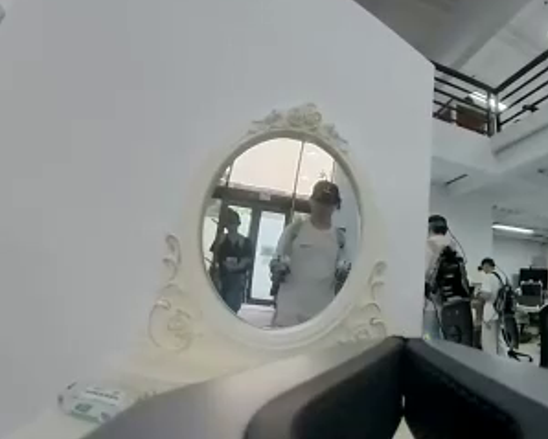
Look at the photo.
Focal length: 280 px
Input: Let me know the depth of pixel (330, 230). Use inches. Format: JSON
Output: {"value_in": 33.0}
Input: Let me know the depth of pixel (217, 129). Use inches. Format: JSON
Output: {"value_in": 33.0}
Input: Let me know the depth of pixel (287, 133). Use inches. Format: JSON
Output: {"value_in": 33.1}
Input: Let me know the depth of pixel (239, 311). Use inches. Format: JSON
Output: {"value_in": 31.8}
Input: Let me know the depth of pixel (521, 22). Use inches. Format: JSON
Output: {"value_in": 99.7}
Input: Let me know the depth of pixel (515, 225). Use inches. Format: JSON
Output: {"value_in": 137.7}
